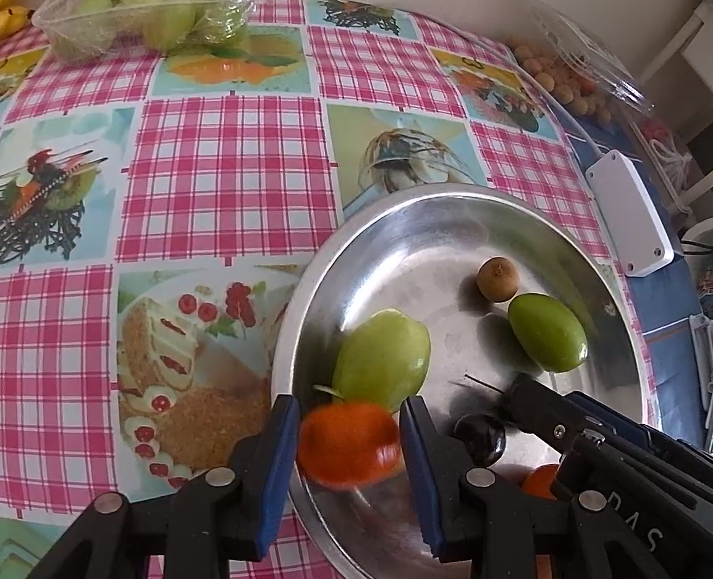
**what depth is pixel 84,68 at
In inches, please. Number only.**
8.1

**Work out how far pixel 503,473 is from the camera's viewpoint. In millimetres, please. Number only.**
183

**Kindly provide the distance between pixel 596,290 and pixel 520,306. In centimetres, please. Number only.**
7.3

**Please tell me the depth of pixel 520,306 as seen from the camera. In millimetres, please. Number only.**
201

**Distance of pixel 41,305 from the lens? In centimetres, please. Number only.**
14.6

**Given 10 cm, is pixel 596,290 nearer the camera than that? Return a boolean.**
false

